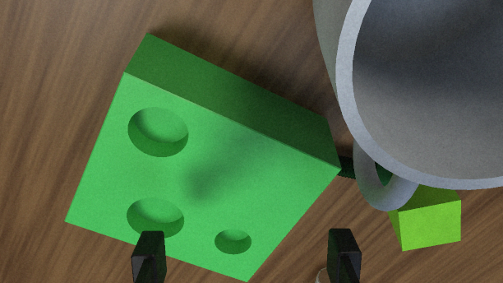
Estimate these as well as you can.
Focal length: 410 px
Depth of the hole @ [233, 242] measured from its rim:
1.0 centimetres
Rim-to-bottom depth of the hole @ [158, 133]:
1.1 centimetres
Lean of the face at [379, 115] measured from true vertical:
1°
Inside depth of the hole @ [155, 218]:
1.1 centimetres
